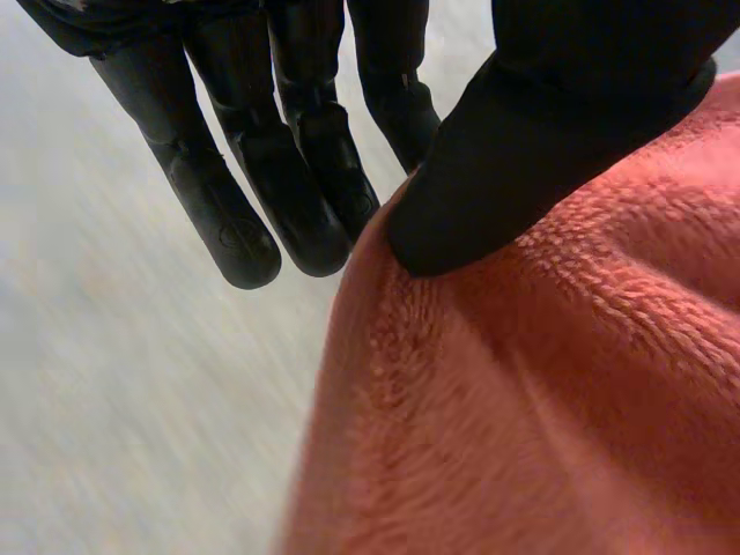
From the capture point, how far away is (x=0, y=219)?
455 millimetres

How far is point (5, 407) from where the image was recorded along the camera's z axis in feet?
1.403
